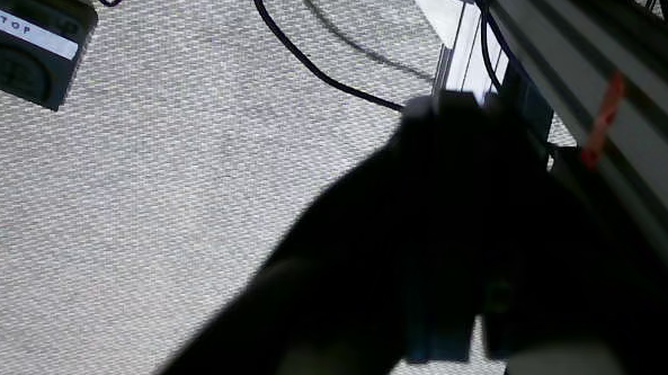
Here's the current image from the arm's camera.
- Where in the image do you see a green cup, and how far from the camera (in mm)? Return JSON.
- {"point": null, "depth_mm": null}
- Need depth of the black stop box from the camera. Report lengths in mm. Return JSON.
- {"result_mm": 596}
